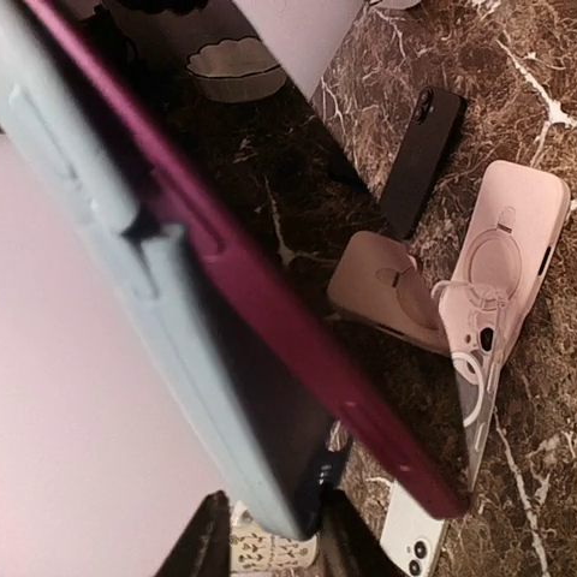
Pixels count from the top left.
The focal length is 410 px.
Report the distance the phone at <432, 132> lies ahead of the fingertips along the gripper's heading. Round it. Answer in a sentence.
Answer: The remaining forward travel before the fingers are even with the phone at <432, 132> is 31 cm.
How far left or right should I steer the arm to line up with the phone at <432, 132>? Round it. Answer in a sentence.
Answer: The TCP must translate sideways to align with the phone at <432, 132>, by 15 cm right.
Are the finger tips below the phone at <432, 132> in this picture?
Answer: Yes.
